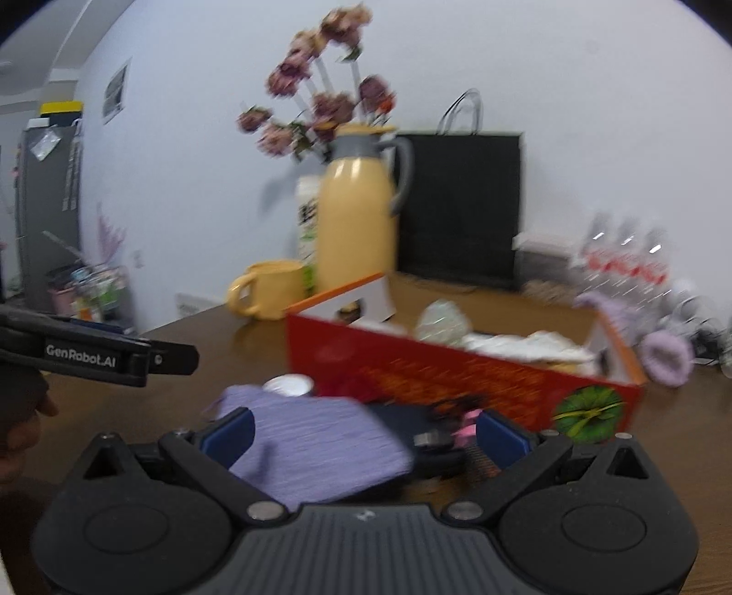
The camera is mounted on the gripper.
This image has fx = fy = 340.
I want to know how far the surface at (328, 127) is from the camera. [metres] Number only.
0.53
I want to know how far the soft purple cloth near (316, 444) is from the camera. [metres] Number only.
0.18
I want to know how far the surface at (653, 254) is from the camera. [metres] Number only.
0.47
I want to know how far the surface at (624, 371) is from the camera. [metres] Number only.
0.24
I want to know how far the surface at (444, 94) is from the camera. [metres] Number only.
0.60
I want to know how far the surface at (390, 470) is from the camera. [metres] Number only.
0.16
